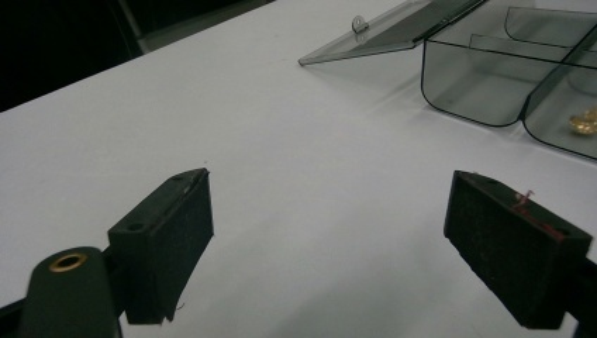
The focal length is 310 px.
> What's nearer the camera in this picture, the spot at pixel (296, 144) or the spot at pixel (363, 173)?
The spot at pixel (363, 173).
